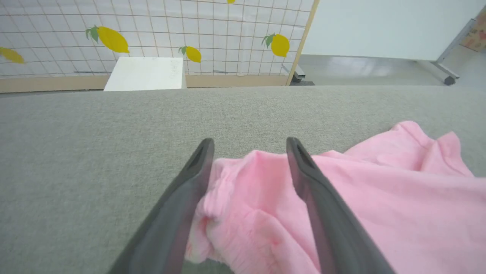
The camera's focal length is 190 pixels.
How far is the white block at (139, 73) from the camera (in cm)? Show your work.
True size ≈ 22.9 cm
Edges: (111, 74), (184, 72)
Apparent size = √((184 - 111)² + (74 - 72)²) = 73 px
Depth = focal length × true size / apparent size = 190 × 22.9 / 73 = 59.6 cm
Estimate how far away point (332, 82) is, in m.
1.01
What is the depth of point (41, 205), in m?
0.14
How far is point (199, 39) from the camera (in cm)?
65.6
